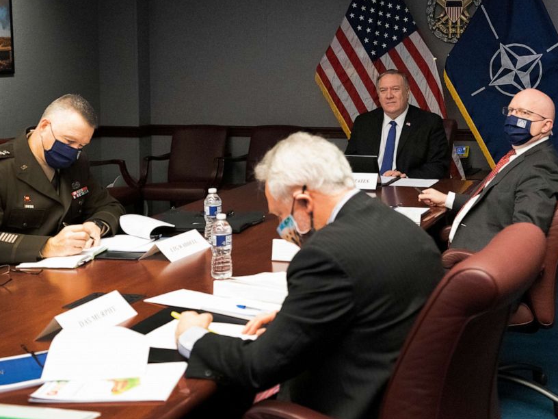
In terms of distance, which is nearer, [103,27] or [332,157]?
[332,157]

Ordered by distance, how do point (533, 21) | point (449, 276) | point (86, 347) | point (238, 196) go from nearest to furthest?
point (449, 276) → point (86, 347) → point (238, 196) → point (533, 21)

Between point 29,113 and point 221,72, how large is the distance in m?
1.84

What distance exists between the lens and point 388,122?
5.50 m

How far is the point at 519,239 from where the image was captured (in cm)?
183

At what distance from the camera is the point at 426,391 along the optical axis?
5.57ft

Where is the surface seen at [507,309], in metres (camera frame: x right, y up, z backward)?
(0.50, -0.22, -1.77)

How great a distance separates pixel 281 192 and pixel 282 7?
18.0 ft

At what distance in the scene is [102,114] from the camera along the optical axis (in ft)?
24.5

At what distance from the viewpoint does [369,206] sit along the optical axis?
1.91 metres

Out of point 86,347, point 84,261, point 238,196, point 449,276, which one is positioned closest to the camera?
point 449,276

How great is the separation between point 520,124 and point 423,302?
2.15 metres

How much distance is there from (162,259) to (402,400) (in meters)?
1.44

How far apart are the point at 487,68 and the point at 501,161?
2604 mm

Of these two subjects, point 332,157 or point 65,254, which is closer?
point 332,157

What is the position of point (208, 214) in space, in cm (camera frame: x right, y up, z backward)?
(-30, -2, -344)

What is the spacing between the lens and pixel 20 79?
6.29m

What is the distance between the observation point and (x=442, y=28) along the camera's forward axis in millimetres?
6688

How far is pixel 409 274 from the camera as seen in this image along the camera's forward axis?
1802 mm

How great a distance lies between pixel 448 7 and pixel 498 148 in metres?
1.27

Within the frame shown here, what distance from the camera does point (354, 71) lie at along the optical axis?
678 cm

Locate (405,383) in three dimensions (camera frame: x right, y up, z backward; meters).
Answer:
(0.27, -0.37, -1.71)

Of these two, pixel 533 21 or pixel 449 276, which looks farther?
pixel 533 21
